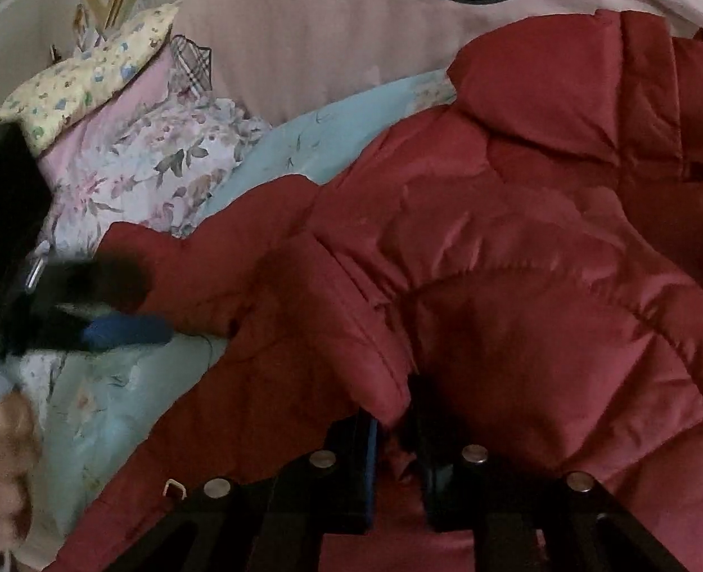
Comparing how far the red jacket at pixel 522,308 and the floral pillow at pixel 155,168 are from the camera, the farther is the floral pillow.
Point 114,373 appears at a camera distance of 360 millimeters.
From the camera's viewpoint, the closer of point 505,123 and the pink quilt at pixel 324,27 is point 505,123.
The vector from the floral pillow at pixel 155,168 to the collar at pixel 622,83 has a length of 598 millimeters.
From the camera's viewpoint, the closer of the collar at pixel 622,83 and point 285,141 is the collar at pixel 622,83.
